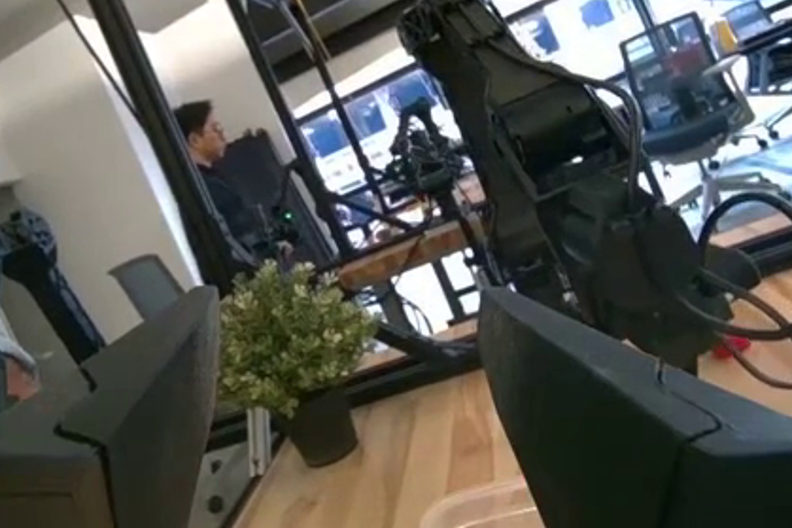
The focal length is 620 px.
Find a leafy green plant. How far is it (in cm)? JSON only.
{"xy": [299, 332], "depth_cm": 62.7}
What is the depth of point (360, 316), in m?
0.649
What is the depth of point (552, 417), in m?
0.083
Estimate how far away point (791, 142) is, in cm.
424.4
